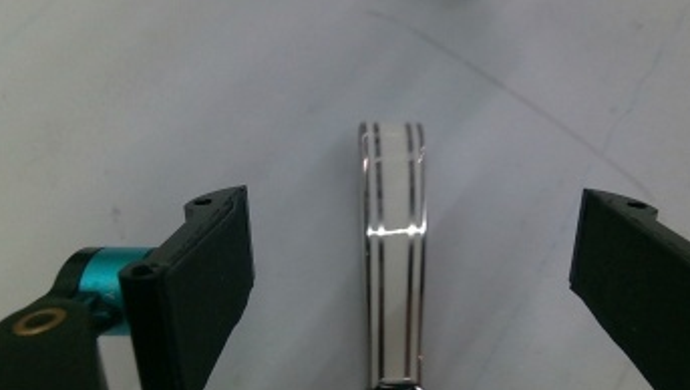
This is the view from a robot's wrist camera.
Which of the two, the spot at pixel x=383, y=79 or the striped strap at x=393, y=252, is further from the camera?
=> spot at pixel x=383, y=79
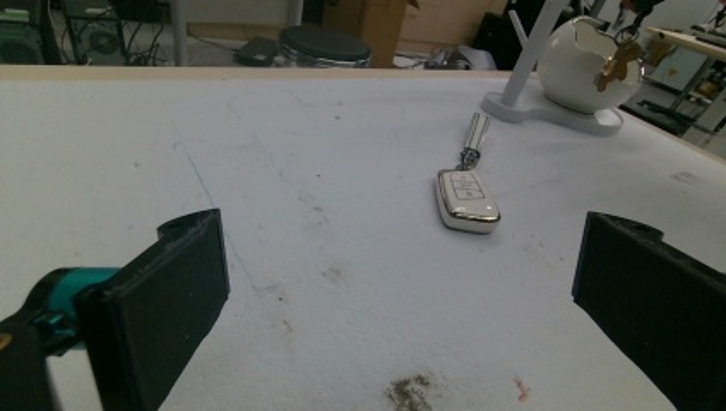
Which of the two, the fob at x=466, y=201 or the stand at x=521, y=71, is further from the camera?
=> stand
